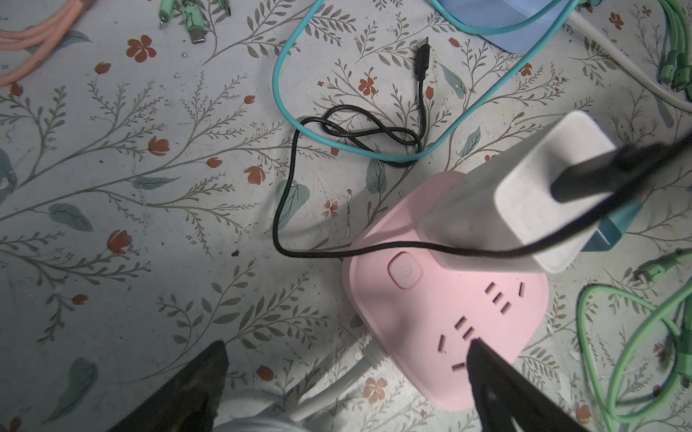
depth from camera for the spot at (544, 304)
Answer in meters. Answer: About 0.135 m
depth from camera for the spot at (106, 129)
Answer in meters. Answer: About 0.138 m
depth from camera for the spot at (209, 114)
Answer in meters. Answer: About 0.149 m
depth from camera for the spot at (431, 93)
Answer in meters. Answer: About 0.182 m
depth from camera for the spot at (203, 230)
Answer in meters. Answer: About 0.138 m
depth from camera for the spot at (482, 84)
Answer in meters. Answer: About 0.191 m
